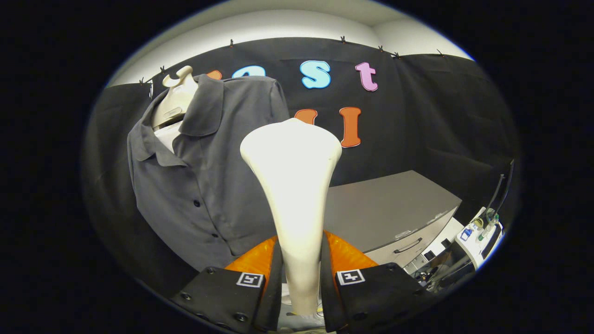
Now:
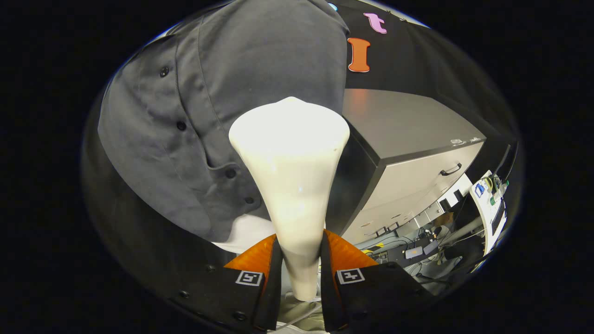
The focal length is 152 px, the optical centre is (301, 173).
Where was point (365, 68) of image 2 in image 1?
[356, 142]
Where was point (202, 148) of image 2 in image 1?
[227, 246]
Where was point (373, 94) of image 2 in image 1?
[348, 192]
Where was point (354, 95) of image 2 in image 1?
[331, 197]
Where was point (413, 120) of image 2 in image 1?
[370, 221]
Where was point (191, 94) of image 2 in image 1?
[219, 221]
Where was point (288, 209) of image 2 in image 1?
moved
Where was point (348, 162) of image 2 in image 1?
hidden
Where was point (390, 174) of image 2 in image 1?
hidden
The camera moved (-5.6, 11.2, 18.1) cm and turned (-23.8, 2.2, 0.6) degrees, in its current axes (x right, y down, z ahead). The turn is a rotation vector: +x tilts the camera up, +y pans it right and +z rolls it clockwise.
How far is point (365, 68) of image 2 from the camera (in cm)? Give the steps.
In image 1: (356, 142)
Lens distortion: too large to triangulate
Depth by eye ≈ 69.1 cm
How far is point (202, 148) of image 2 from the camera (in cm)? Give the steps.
In image 1: (227, 246)
Lens distortion: too large to triangulate
Depth by eye ≈ 18.0 cm
